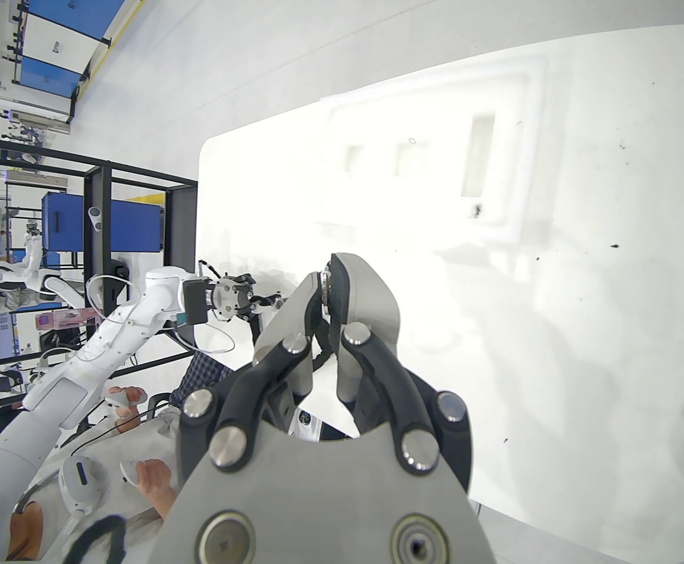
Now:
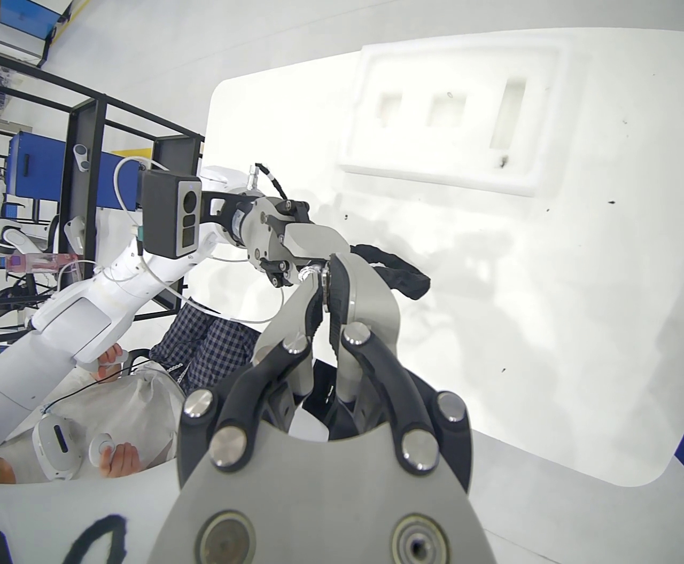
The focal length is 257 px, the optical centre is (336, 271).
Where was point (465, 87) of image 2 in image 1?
[428, 130]
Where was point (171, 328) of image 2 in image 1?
[187, 373]
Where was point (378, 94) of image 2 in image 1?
[342, 145]
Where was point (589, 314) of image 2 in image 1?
[598, 379]
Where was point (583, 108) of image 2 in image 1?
[568, 136]
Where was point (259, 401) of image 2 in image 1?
on the gripper
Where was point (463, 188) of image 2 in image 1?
[440, 237]
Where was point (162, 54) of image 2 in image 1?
[171, 104]
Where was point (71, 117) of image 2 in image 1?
[86, 181]
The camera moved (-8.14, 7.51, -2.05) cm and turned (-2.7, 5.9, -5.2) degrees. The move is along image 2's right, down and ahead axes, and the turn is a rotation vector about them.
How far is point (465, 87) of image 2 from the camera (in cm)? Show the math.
Match in image 1: (428, 130)
Lens distortion: too large to triangulate
Depth by eye ≈ 35.1 cm
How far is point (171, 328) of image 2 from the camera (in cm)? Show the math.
Match in image 1: (187, 373)
Lens distortion: small
With the camera's turn undone = (187, 373) rotated by (2.7, -5.9, 5.2) degrees = (143, 350)
Disparity in x = 143 − 171 = -28 px
Pixels from centre = 143 − 336 = -193 px
Depth = (focal length × move right − pixels from centre × move ahead) ÷ disparity = (257 × (-8.14) − (-193) × (-2.05)) ÷ (-28) = (-2091.98 − 395.65) ÷ (-28) = -2487.63 ÷ (-28) = 88.8 cm
